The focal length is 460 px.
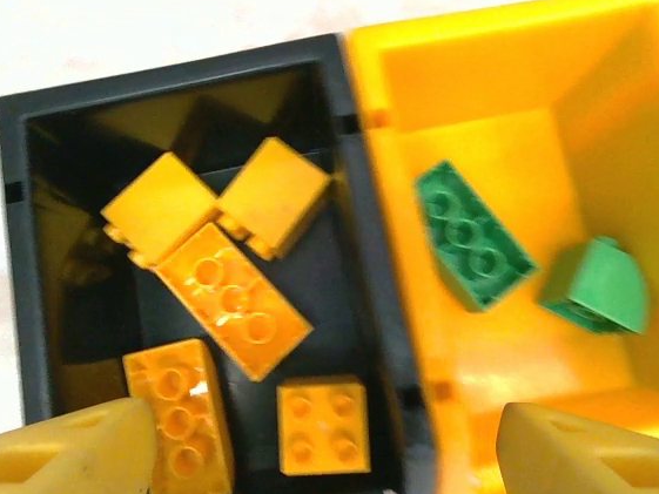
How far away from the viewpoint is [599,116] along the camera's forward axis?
8.00 inches

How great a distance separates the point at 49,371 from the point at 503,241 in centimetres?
17.9

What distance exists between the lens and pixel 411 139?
0.233 metres

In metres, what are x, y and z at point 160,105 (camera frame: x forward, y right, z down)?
(0.164, -0.060, -0.050)

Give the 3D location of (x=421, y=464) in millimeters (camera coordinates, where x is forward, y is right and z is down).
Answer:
(138, 28, 66)

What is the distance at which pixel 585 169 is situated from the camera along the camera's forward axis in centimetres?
21.9

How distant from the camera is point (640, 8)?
0.166m

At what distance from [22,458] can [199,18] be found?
23.6 cm

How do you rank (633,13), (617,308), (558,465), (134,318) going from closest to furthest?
(558,465), (633,13), (617,308), (134,318)

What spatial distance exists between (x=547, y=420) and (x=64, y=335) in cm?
14.5

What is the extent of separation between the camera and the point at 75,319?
0.523 ft

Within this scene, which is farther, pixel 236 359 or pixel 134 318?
pixel 134 318

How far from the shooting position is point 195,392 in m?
0.190

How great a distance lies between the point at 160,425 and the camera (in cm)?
18.8

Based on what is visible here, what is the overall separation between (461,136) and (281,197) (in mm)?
101

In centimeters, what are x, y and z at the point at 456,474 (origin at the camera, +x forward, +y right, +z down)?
(14.5, 4.0, 7.2)

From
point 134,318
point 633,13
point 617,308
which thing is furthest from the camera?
point 134,318

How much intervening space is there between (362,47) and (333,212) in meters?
0.082

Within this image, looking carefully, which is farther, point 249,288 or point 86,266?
point 249,288

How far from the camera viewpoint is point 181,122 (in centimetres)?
17.8

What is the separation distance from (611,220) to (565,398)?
84 mm

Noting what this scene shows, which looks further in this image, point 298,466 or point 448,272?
point 448,272

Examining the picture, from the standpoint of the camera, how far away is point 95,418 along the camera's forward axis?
0.080m
